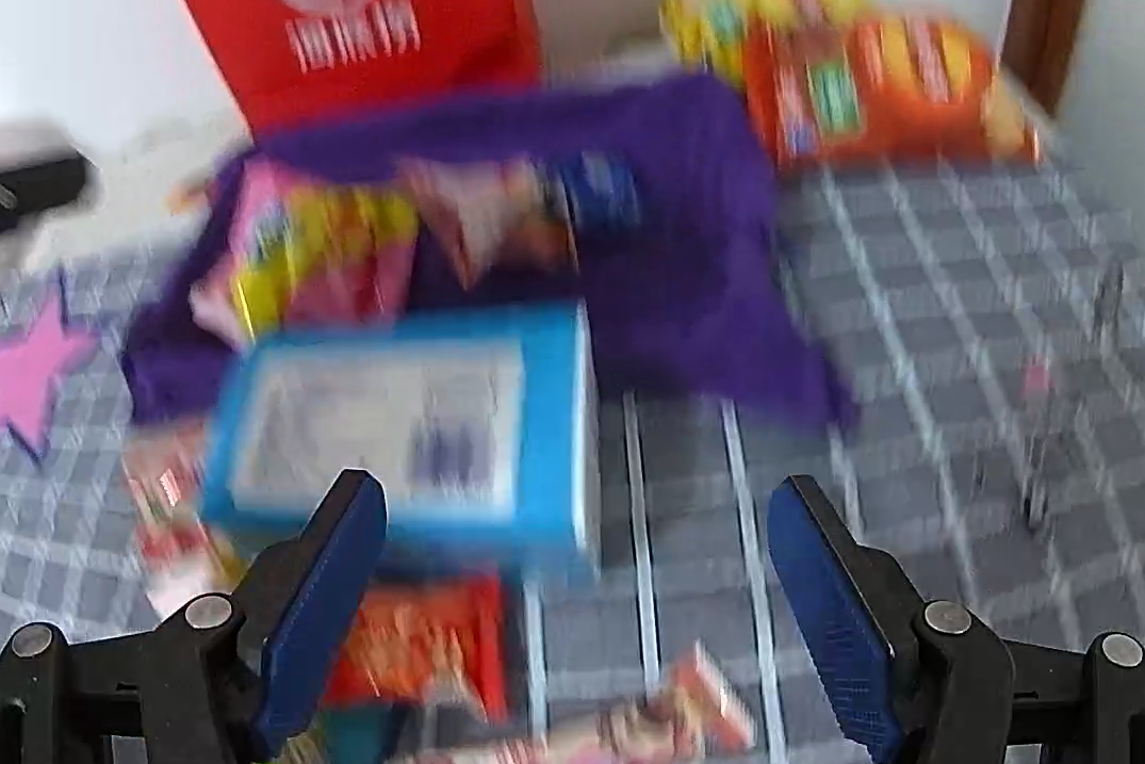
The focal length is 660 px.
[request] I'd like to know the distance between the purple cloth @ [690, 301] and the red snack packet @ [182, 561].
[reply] Approximately 27.2 cm.
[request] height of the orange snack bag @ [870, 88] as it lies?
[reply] I'd say 6.7 cm.
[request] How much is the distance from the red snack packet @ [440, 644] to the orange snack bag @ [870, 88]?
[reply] Around 36.4 cm, point to point.
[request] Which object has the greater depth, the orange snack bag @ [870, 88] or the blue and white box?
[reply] It's the orange snack bag.
